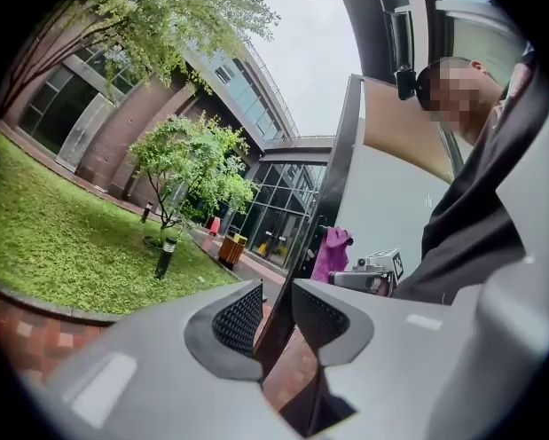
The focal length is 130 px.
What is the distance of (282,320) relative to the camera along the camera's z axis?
0.395 meters

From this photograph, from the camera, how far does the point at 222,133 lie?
2.241 m

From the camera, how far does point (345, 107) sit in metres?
0.580

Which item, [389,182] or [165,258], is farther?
[165,258]

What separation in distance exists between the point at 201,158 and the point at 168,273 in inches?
71.49

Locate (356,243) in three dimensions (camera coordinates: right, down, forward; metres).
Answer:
(0.293, 0.085, 0.434)

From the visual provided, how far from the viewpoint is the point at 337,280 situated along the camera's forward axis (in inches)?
8.00

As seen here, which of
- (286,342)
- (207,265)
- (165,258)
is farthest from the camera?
(207,265)

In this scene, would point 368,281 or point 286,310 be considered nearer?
point 368,281

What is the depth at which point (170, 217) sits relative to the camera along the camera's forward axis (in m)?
2.244

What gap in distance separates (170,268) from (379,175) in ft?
8.129

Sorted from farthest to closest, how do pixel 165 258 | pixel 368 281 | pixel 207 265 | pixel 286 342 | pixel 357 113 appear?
pixel 207 265 > pixel 165 258 > pixel 357 113 > pixel 286 342 > pixel 368 281

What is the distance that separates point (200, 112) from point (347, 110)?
6664mm

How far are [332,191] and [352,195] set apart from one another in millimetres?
84

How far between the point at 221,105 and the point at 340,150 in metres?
7.029

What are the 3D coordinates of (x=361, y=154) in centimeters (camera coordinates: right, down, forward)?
(39.1, -29.4, 50.5)

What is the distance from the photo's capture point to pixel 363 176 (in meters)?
0.484

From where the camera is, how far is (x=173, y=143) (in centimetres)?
175.9

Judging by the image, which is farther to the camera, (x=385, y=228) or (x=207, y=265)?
(x=207, y=265)

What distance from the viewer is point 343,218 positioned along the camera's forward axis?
464 mm

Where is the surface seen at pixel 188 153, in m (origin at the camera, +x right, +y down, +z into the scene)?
(-1.450, -1.114, 1.891)

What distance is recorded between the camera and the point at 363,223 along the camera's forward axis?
0.444 m

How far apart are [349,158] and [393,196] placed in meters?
0.249
